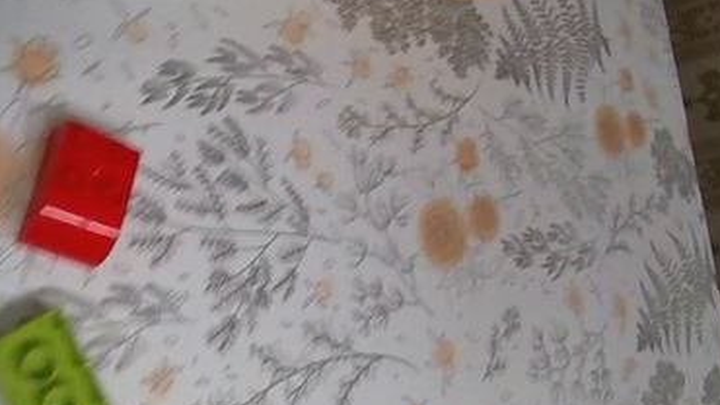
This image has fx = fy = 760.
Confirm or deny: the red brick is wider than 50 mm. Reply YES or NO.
NO.

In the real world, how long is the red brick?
My estimate is 49 mm.

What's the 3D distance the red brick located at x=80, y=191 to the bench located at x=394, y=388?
It's about 198 mm.

